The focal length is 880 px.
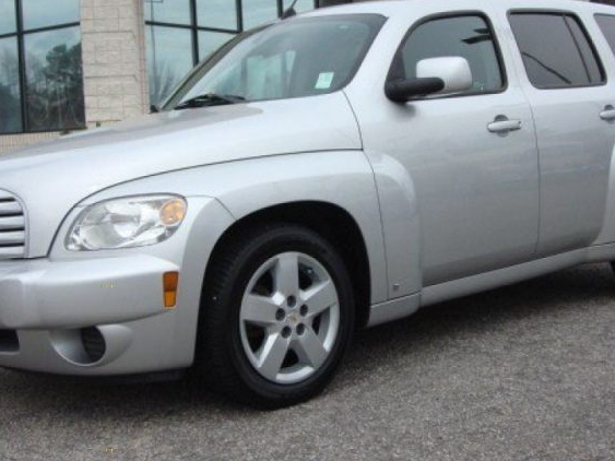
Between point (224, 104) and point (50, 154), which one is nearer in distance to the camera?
point (50, 154)

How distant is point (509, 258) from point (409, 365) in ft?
2.68

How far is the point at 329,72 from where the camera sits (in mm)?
4077

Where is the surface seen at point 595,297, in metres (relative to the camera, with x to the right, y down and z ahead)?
(1.75, 0.41, 5.33)

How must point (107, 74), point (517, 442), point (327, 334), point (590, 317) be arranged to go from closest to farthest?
1. point (517, 442)
2. point (327, 334)
3. point (590, 317)
4. point (107, 74)

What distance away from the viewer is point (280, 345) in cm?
348

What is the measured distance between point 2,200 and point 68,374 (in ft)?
2.32

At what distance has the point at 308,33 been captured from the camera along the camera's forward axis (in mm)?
4391

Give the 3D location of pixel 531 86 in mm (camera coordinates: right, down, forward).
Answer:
(1178, -755, 4626)

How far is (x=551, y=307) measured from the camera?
16.9 ft

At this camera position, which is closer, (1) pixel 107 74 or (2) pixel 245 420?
(2) pixel 245 420

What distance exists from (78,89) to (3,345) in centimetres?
1199

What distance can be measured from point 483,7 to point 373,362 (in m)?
1.96

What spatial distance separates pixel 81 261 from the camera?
316cm

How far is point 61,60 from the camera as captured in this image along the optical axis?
14868 mm

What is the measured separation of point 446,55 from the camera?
439cm

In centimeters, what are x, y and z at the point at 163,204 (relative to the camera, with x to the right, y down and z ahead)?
(-52, -9, 322)

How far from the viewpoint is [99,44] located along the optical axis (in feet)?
45.4

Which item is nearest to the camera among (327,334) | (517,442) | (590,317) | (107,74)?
(517,442)

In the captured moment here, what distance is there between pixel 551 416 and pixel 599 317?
1.69m

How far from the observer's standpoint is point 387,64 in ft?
13.3

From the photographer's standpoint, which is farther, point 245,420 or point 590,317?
point 590,317

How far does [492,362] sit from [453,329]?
0.68 m
